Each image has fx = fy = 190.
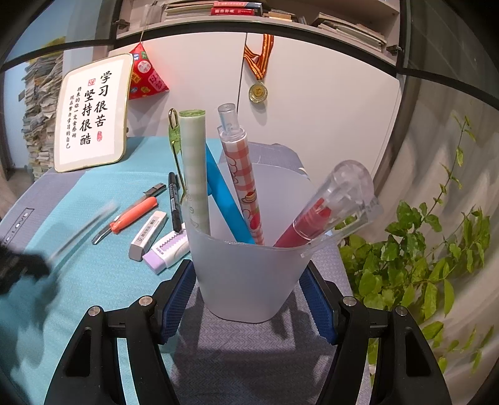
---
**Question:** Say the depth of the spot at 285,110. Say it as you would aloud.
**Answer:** twenty inches

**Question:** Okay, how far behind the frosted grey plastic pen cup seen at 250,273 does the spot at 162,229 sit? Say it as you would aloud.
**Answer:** four inches

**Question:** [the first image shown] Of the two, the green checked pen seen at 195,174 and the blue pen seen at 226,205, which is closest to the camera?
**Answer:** the green checked pen

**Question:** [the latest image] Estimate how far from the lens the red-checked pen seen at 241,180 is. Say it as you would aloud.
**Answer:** three inches

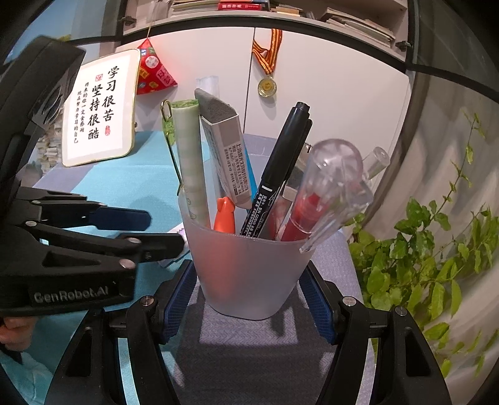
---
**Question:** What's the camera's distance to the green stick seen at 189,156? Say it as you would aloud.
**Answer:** three inches

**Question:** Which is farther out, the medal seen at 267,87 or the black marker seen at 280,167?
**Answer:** the medal

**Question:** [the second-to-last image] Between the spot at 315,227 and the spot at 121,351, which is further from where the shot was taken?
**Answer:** the spot at 121,351

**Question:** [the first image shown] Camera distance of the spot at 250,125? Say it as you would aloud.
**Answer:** twenty-two inches

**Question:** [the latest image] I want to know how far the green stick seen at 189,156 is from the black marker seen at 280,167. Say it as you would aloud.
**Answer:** two inches

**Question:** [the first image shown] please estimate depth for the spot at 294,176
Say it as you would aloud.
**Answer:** five inches

